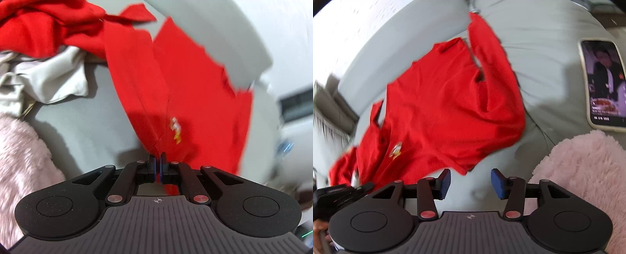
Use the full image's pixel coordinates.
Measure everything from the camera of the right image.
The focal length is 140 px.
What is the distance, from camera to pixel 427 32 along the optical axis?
45.2 centimetres

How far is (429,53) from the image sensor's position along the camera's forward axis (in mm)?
476

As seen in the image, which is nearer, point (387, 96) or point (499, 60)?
point (499, 60)

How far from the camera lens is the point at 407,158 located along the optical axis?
30.1cm

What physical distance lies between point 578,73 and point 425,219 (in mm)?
255

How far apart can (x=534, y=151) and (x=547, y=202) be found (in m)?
0.154

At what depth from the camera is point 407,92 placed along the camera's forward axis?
44.2 cm

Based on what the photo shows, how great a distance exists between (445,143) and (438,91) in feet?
0.519

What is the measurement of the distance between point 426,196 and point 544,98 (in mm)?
219

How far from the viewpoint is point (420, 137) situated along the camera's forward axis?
12.26 inches

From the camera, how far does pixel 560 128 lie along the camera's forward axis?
0.183 m

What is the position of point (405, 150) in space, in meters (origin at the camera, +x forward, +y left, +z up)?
(0.311, 0.145, -0.028)

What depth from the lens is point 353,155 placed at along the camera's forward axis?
1.274 ft

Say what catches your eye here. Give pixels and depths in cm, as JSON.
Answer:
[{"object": "grey sofa", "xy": [544, 64], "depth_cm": 20.6}]

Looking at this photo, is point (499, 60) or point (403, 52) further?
point (403, 52)

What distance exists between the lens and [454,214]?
0.057 meters

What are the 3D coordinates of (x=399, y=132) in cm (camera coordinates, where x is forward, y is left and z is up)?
(37.2, 19.5, 1.6)
